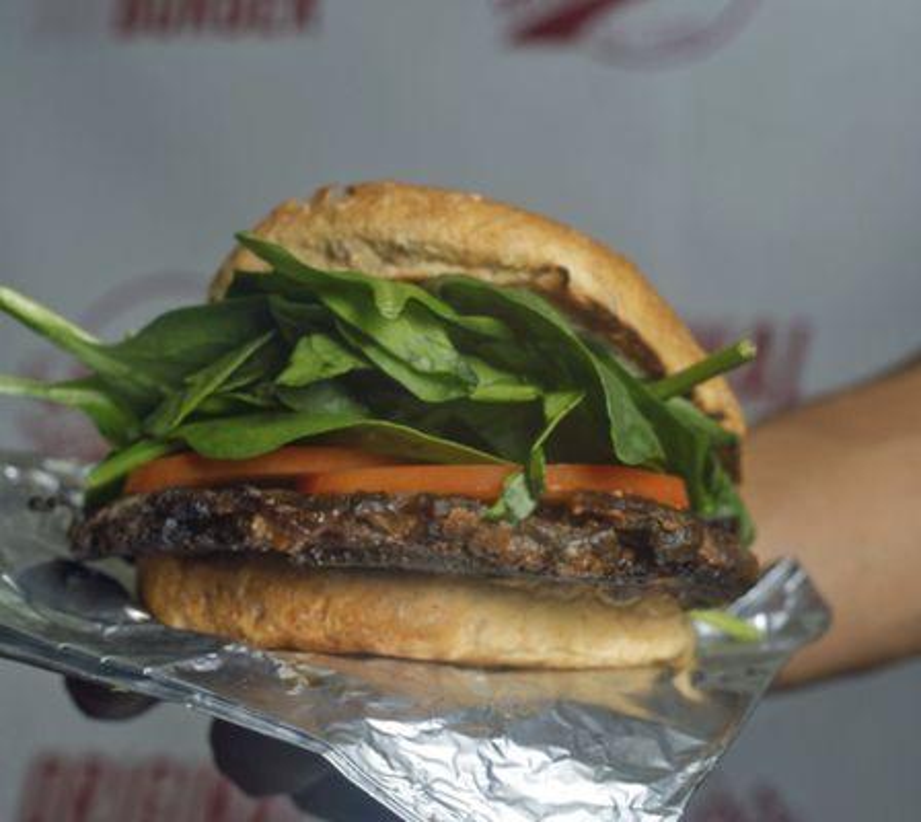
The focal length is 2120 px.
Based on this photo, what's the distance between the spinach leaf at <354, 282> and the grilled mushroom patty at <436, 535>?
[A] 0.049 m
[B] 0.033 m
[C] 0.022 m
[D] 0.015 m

[A] 0.049 m

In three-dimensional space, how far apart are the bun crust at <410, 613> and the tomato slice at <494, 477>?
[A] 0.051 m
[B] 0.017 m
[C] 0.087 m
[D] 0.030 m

[D] 0.030 m

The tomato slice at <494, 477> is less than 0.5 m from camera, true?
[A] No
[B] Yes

[B] Yes

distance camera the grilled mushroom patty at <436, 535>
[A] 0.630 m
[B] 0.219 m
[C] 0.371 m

[C] 0.371 m

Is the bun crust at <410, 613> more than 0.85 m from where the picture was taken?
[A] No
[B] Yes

[A] No

